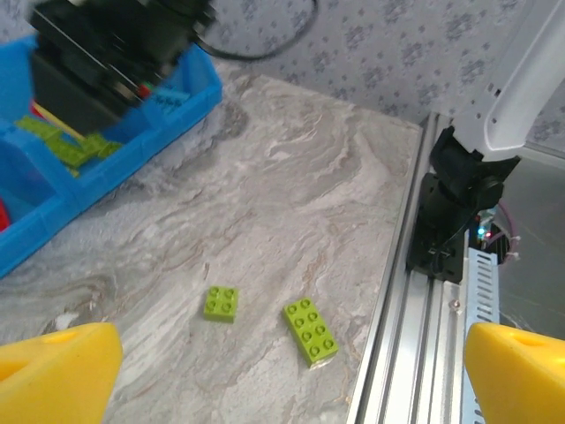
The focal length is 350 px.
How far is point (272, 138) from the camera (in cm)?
59.0
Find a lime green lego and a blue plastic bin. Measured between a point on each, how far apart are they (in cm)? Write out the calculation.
Lime green lego: at (314, 340), depth: about 34.7 cm
Blue plastic bin: at (41, 196), depth: about 41.1 cm
Offset across the image: about 35.4 cm
Depth offset = 41.1 - 34.7 = 6.4 cm
Distance = sqrt(offset across the image^2 + depth offset^2) = sqrt(35.4^2 + 6.4^2) = 36.0 cm
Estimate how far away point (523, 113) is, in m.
0.339
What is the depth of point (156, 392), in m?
0.315
